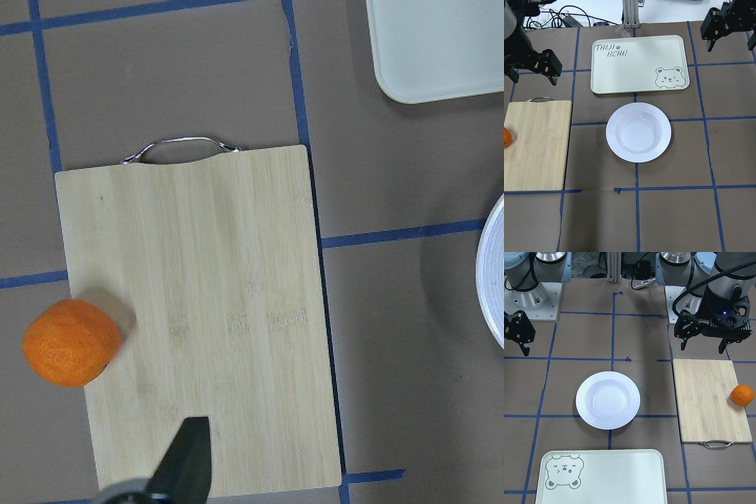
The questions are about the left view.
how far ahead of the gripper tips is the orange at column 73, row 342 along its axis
around 250 millimetres
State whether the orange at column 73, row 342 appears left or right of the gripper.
left
